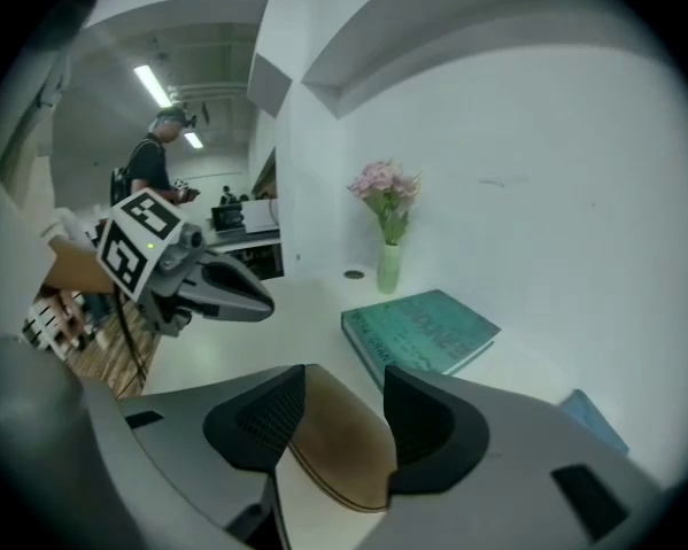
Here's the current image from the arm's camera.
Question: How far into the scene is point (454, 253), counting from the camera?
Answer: 330 mm

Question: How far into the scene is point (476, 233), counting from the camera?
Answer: 280 mm

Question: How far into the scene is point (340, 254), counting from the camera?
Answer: 799 mm

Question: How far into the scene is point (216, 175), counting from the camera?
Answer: 3510 mm

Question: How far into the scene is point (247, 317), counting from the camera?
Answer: 176 mm

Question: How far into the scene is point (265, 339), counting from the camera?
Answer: 285 mm

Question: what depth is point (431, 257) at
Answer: 385 mm

